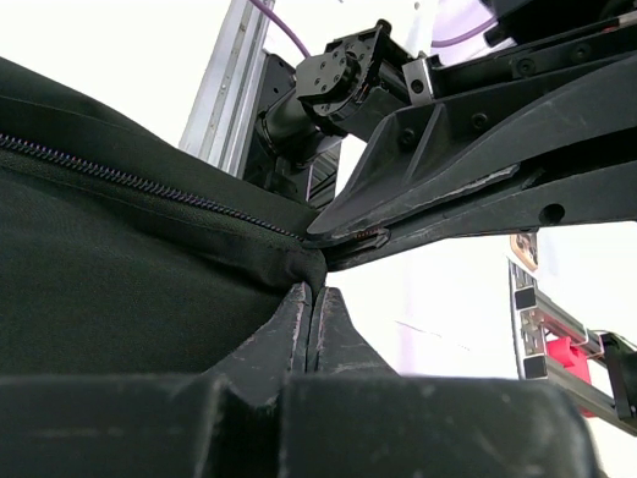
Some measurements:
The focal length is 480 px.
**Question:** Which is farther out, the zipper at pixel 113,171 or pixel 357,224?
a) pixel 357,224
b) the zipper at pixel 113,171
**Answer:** b) the zipper at pixel 113,171

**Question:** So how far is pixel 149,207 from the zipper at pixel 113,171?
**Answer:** 0.018 m

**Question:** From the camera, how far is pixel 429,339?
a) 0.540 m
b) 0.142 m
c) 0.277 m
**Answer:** a) 0.540 m

